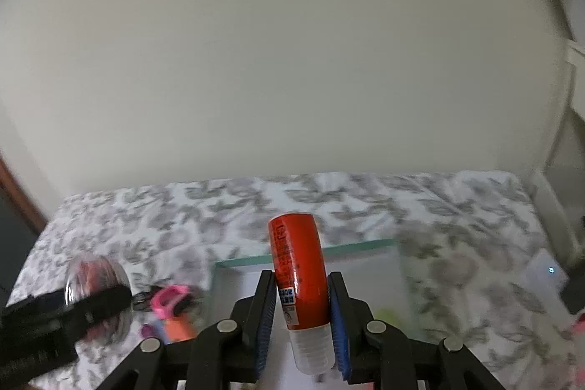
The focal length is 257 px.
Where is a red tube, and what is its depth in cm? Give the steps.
Location: (300, 271)
Edges: (280, 302), (328, 292)
Size in pixels = sqrt((328 - 280)^2 + (302 - 292)^2) = 49 px
True size ≈ 2.2 cm
Distance from the camera = focal length * true size / size in pixels = 257 * 2.2 / 49 = 11.5 cm
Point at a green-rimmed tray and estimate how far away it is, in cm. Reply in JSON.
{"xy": [370, 281], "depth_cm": 28.6}
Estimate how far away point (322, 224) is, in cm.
36.0
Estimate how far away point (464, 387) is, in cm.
4.7
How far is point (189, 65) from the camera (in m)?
0.343
